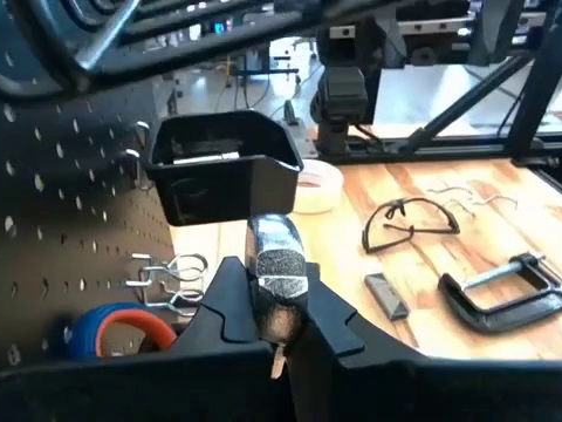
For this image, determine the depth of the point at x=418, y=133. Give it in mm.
about 739 millimeters
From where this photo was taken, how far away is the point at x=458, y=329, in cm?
about 43.4 centimeters
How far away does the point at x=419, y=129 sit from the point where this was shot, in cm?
about 74.1 centimeters
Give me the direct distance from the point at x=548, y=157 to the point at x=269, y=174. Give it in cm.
about 74.4 centimeters
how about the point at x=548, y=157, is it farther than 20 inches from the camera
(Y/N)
Y
